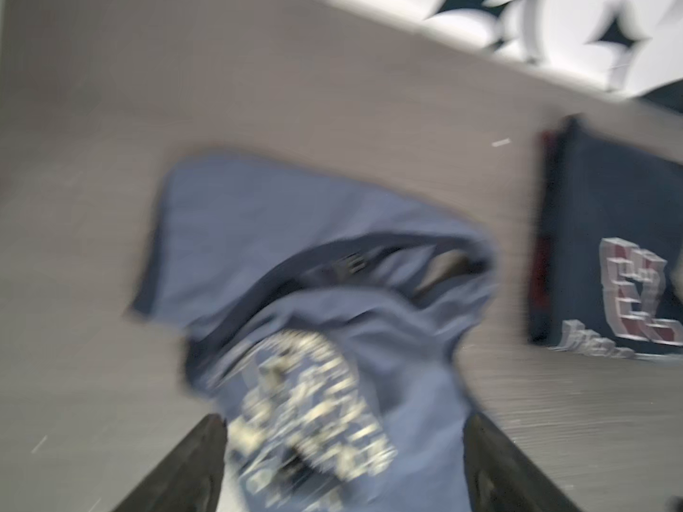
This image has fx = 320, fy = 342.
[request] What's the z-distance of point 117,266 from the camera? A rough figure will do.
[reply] 25 cm
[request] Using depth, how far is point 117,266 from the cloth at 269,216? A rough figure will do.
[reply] 13 cm
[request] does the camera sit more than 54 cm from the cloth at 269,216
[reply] nope
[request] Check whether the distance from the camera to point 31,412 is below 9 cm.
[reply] nope
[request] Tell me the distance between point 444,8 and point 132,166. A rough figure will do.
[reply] 40 cm
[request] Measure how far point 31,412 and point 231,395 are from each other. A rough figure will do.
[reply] 14 cm
